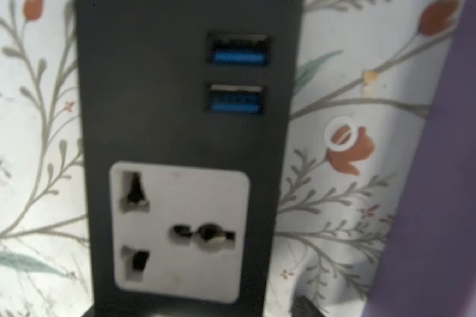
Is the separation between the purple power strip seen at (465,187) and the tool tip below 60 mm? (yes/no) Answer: No.
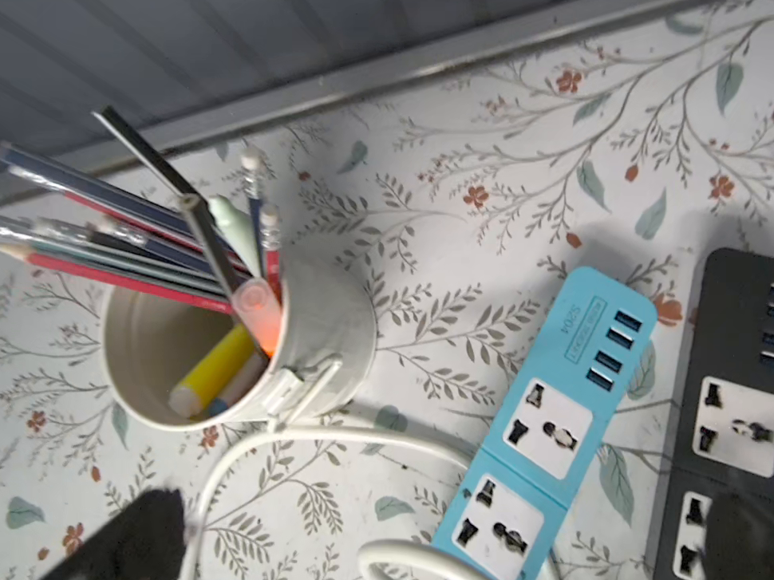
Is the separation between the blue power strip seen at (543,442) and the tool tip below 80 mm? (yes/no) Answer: No.
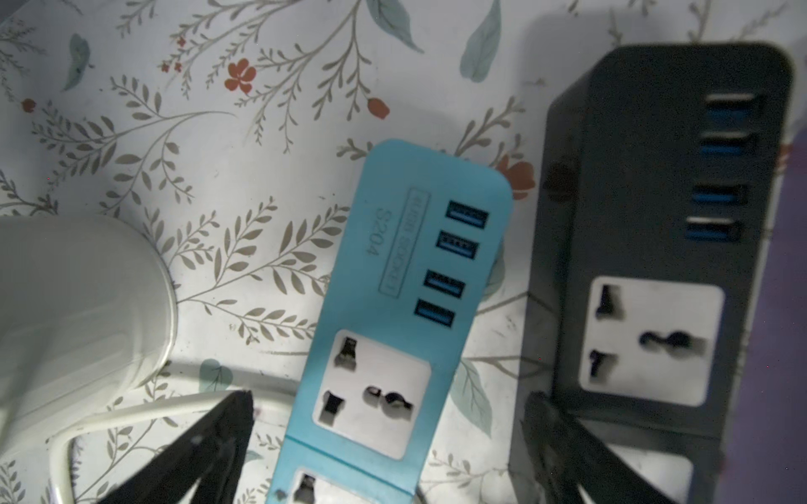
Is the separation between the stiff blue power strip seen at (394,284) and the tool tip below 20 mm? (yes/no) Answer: No.
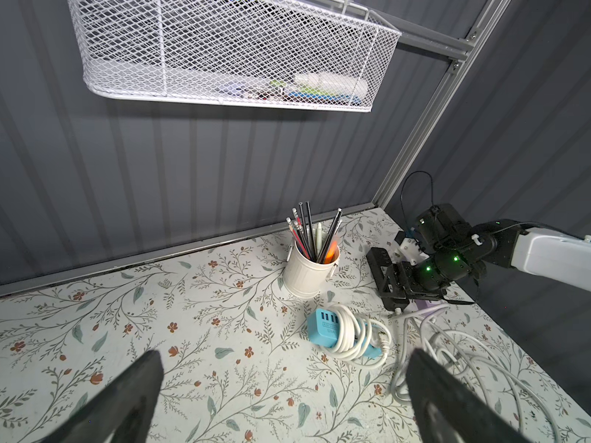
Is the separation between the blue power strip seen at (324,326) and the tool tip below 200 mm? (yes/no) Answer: No.
